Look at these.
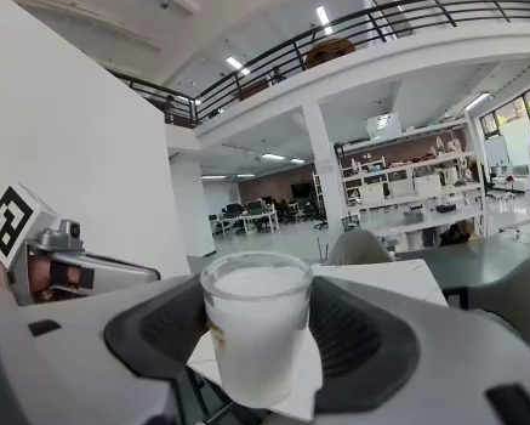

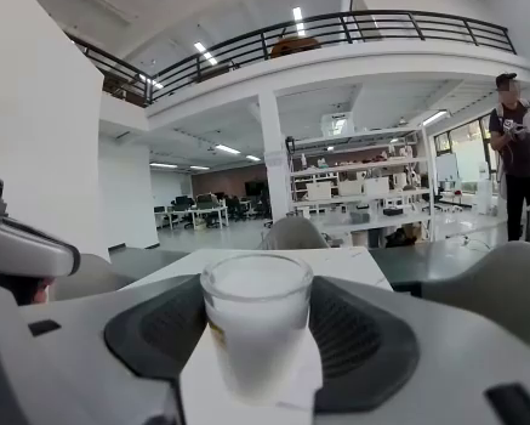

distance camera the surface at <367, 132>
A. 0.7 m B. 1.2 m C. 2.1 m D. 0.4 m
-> C
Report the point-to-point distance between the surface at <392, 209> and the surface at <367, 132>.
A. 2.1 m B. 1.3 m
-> B
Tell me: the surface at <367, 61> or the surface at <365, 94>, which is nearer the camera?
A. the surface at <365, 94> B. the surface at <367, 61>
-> B
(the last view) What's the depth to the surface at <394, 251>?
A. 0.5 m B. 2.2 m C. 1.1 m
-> B
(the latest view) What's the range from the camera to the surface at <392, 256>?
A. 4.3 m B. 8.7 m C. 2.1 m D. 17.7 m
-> C
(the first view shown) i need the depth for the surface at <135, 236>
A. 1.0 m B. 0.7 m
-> A
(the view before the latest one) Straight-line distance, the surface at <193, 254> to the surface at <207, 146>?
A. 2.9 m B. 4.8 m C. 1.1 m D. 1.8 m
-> A
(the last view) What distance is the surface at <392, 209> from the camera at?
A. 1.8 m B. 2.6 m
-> B
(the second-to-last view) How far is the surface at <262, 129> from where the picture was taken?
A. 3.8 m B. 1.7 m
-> A
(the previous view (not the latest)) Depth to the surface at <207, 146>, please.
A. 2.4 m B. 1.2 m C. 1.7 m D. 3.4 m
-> D
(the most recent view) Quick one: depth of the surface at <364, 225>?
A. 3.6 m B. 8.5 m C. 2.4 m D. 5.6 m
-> C
